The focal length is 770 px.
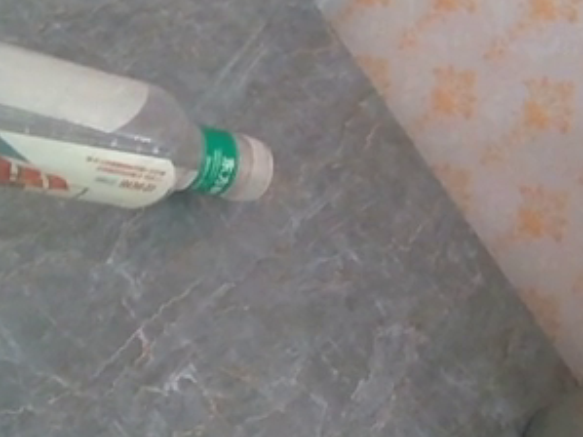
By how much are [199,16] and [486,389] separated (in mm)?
358

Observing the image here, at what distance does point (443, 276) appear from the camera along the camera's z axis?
1.956 feet

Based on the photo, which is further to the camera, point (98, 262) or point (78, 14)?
point (78, 14)

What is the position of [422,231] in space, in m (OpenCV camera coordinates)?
(0.104, 0.011, 0.616)

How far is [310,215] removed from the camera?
543 millimetres

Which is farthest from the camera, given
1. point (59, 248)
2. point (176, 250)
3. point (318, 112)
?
point (318, 112)

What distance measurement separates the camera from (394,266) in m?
0.566

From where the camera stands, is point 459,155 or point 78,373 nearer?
point 78,373

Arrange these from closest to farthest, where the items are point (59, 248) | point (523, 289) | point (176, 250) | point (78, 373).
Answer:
point (78, 373) < point (59, 248) < point (176, 250) < point (523, 289)

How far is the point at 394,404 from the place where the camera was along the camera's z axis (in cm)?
47.8

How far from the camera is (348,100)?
2.198 feet

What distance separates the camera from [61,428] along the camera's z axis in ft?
1.121

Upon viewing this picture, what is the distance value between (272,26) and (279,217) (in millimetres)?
223

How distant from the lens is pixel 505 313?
0.617 metres

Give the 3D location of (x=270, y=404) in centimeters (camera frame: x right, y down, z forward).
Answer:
(-1.2, 10.3, 42.0)

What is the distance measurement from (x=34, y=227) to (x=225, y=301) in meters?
0.116

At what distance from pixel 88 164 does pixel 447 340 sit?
0.965 feet

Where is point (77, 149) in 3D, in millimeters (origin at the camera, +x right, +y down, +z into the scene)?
(-104, -33, 373)

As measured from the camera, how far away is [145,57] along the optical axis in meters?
0.537

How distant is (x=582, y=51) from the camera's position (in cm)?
64.6

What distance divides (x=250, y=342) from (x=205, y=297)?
0.036 m

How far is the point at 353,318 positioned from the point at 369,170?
15.9 centimetres

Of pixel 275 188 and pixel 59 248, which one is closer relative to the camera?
pixel 59 248
